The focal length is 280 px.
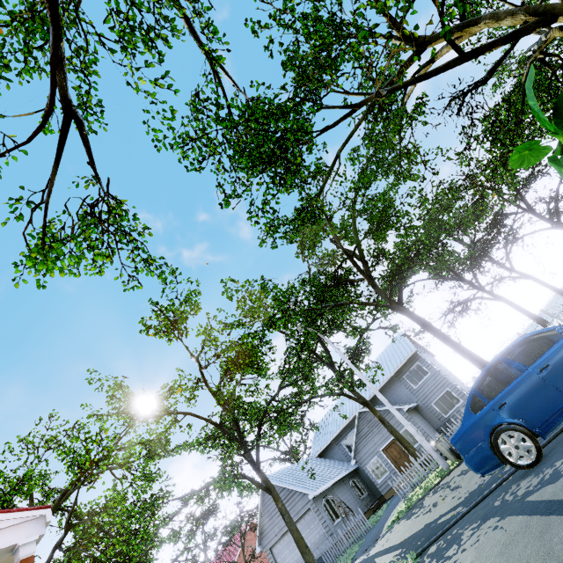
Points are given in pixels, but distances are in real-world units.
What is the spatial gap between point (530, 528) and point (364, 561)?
1044 cm

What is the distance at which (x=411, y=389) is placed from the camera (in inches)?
998

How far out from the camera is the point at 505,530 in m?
3.41

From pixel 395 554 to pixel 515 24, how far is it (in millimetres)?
13117

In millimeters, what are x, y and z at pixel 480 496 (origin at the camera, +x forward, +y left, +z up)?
(5652, -4001, -4319)

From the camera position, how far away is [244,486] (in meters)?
15.2

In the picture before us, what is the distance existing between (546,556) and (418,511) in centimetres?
978

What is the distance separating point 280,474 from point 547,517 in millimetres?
24948

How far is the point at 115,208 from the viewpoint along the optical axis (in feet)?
22.5

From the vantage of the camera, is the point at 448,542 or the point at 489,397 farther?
the point at 489,397

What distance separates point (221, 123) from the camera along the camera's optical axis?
5.71 m

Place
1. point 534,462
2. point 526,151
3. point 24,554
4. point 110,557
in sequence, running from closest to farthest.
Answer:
1. point 526,151
2. point 24,554
3. point 534,462
4. point 110,557

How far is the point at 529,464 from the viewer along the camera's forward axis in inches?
182

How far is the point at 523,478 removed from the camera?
177 inches

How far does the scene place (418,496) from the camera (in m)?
12.2

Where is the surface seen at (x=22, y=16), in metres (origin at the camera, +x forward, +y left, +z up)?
(5.82, 5.36, 5.48)

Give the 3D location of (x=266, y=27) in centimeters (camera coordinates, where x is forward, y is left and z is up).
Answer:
(714, 37, 644)

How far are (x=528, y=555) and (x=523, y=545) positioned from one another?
235 millimetres

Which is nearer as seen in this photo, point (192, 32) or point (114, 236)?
point (114, 236)

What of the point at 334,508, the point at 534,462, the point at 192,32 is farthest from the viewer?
the point at 334,508

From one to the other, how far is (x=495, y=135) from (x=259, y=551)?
94.3ft

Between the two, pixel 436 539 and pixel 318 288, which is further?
pixel 318 288

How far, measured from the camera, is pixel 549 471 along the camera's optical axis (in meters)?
3.89
